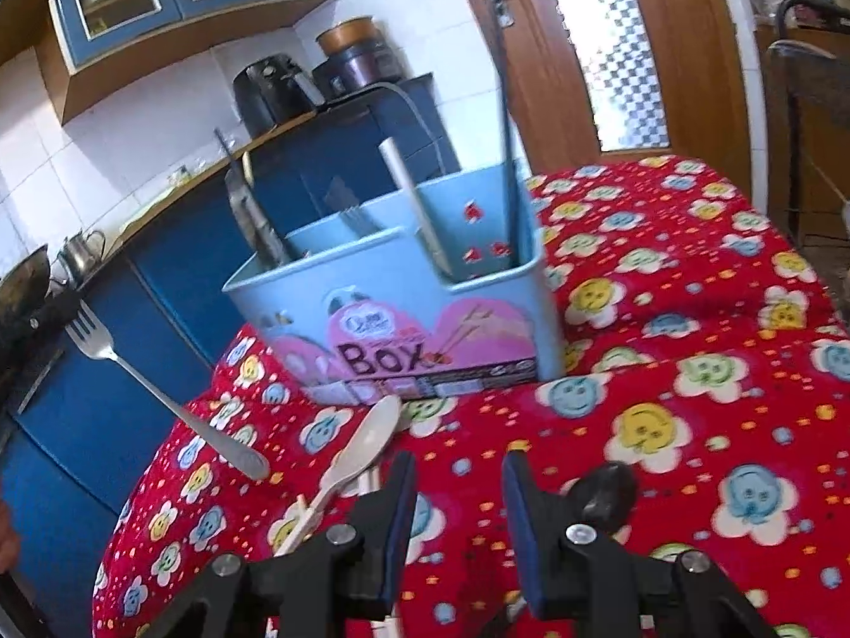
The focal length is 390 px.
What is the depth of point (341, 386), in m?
0.248
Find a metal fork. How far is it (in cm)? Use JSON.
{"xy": [253, 468], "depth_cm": 19.1}
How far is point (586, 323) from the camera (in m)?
0.246
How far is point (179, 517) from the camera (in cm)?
23.2
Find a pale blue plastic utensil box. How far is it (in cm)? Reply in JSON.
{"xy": [362, 319], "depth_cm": 20.0}
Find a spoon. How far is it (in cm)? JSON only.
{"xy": [377, 428], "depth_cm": 22.1}
